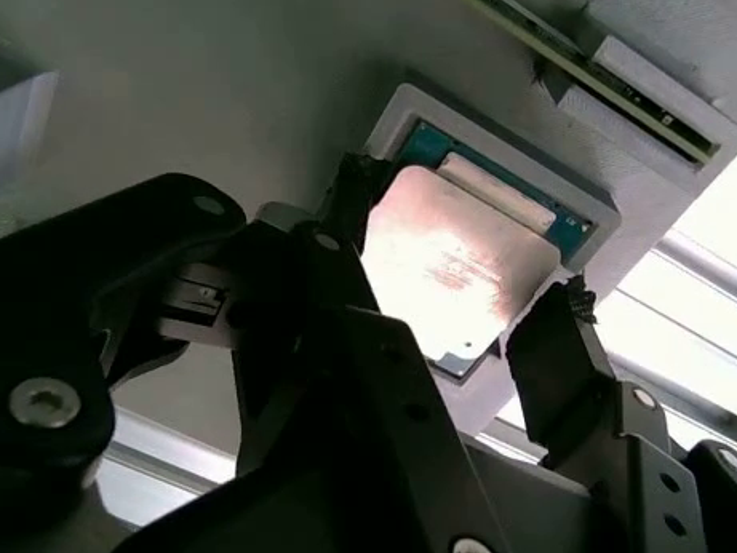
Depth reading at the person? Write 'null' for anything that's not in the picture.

null

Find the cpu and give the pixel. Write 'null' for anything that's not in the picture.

(445,274)

